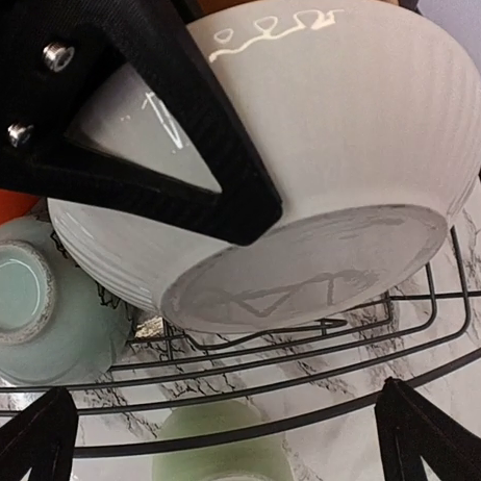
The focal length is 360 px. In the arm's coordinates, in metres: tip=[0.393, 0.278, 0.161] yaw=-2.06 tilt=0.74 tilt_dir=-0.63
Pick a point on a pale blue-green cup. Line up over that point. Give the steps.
Pale blue-green cup: at (44, 325)
Where the gripper would land: (198, 361)
Offset right in the picture ≈ -0.083 m
Offset up in the picture ≈ 0.022 m
Picture right, in the arm's axes = (cos(yaw), sin(yaw)) = (cos(-2.06), sin(-2.06)) = (-0.470, -0.883)
Picture up, in the arm's axes = (-sin(yaw), cos(yaw)) = (0.883, -0.470)
Move = offset right × picture right + offset up × picture up = -0.083 × (-0.470, -0.883) + 0.022 × (0.883, -0.470) = (0.058, 0.063) m
New position = tip + move = (0.393, 0.278) + (0.058, 0.063) = (0.451, 0.341) m
Distance to move = √(0.058² + 0.063²) = 0.086 m
Lined up to begin with (within 0.02 m)? 0.086 ≥ 0.02, so no
